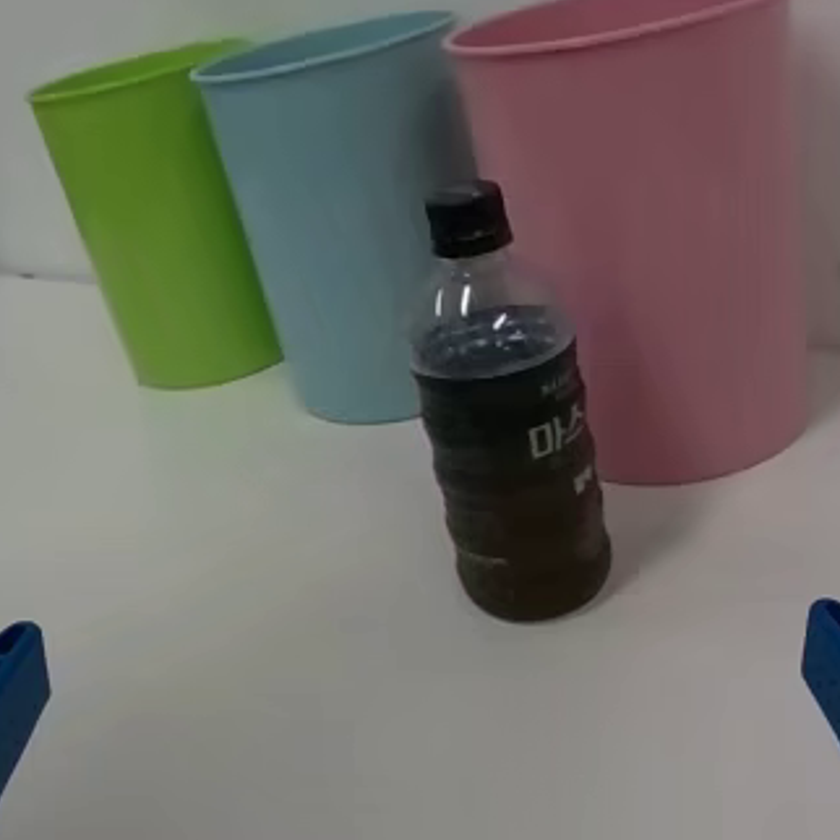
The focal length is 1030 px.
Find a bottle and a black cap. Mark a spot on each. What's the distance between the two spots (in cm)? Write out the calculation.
Bottle: pixel (496, 382), depth: about 38.9 cm
Black cap: pixel (468, 220), depth: about 38.4 cm
Difference across the image: about 6.2 cm
Depth difference = 38.9 - 38.4 = 0.5 cm
Distance = sqrt(difference across the image^2 + depth difference^2) = sqrt(6.2^2 + 0.5^2) = 6.2 cm
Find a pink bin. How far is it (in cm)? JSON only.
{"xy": [653, 163], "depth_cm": 44.1}
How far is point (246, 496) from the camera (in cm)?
59.0
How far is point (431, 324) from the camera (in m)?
0.403
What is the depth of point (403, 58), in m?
0.555
